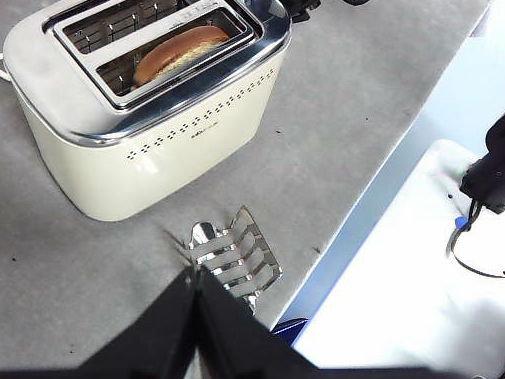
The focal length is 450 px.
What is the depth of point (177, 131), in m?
0.394
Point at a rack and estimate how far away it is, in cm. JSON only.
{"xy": [235, 258], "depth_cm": 49.9}
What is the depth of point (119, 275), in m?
0.482
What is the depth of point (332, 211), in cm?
54.0
